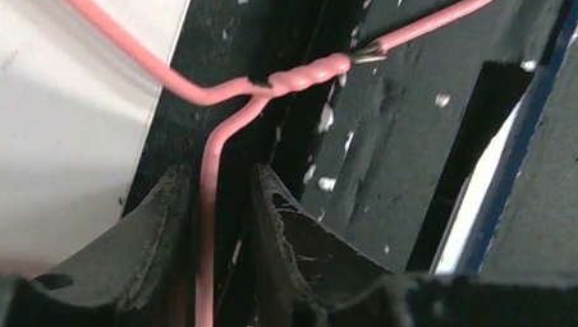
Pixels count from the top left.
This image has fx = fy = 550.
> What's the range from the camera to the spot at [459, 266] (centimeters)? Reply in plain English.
The spot at [459, 266] is at a depth of 16.7 cm.
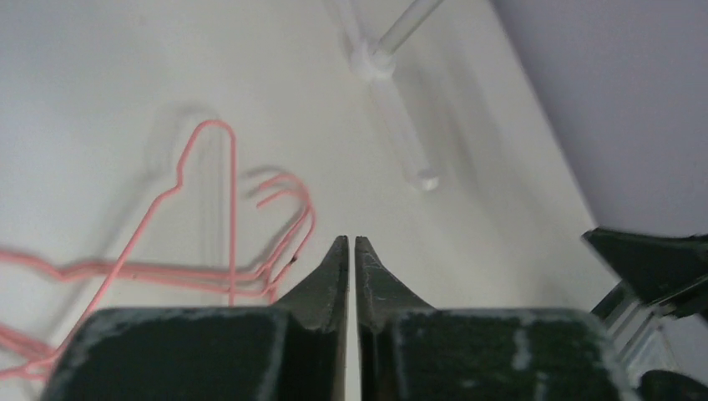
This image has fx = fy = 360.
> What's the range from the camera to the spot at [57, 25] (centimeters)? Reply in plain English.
The spot at [57, 25] is at a depth of 31.3 cm.
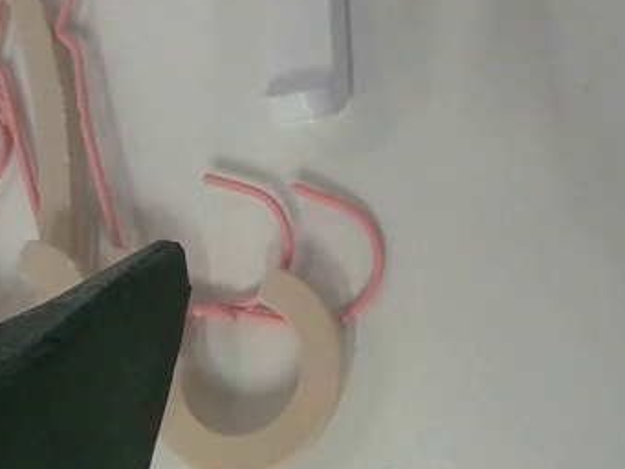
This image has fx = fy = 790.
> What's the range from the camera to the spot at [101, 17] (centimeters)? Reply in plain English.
The spot at [101, 17] is at a depth of 39.9 cm.
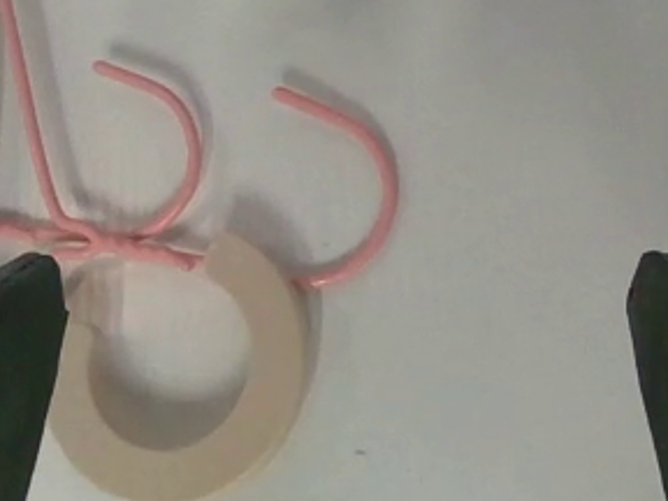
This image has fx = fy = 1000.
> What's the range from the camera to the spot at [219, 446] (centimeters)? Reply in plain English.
The spot at [219, 446] is at a depth of 27.9 cm.
